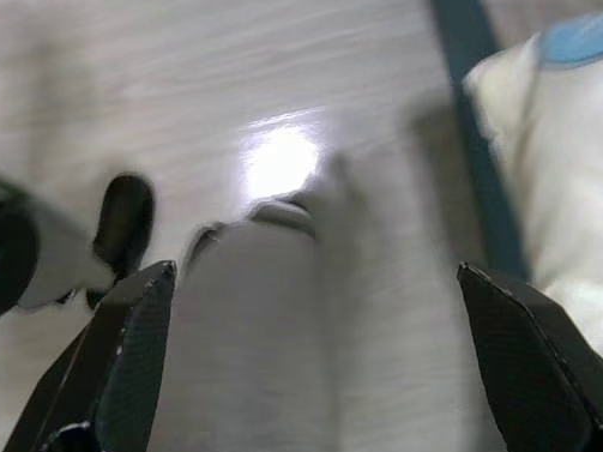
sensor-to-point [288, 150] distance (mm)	641
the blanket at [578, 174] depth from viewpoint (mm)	230
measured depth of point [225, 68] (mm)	626
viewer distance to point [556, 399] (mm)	75
